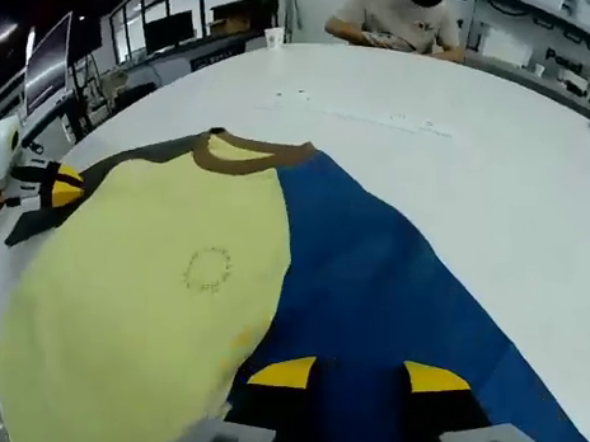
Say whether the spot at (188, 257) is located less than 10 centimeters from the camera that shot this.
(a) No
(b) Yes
a

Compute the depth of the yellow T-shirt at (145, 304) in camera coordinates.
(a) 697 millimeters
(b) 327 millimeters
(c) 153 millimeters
c

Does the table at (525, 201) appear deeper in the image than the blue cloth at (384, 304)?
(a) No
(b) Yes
b

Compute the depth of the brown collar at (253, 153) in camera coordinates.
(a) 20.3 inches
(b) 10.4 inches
b

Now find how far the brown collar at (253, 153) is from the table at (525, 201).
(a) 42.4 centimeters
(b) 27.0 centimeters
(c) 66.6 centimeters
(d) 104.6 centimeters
b

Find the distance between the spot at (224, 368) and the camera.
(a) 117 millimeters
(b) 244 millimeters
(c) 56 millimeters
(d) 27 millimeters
a

